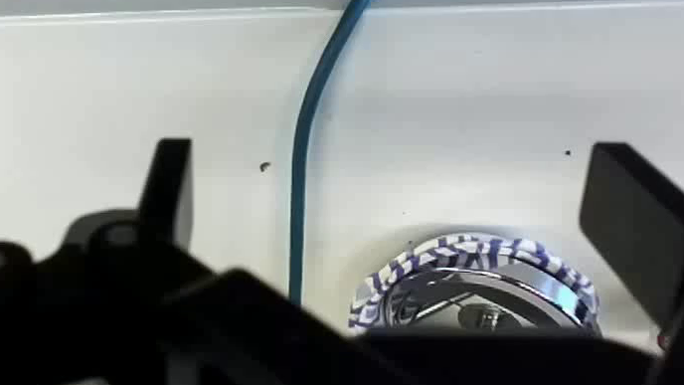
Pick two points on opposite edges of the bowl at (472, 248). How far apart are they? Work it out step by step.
Actual span ~ 13.2 cm
Edges: (364, 281), (592, 282)
Apparent span = sqrt((592 - 364)**2 + (282 - 281)**2) = 228 px
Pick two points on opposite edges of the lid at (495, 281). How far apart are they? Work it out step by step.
Actual span ~ 13.1 cm
Edges: (364, 280), (592, 283)
Apparent span = sqrt((592 - 364)**2 + (283 - 280)**2) = 228 px
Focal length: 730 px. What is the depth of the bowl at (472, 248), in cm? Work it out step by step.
Depth = focal length * actual span / apparent span = 730 * 13.2 / 228 = 42.3 cm
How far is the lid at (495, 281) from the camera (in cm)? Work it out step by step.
Depth = focal length * actual span / apparent span = 730 * 13.1 / 228 = 41.9 cm
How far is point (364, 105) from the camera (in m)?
0.417
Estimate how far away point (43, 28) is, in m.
0.406
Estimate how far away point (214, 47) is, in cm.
40.4
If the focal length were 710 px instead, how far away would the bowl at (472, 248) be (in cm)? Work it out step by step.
Depth = focal length * actual span / apparent span = 710 * 13.2 / 228 = 41.1 cm
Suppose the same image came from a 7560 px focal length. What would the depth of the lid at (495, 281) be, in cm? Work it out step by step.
Depth = focal length * actual span / apparent span = 7560 * 13.1 / 228 = 434.4 cm
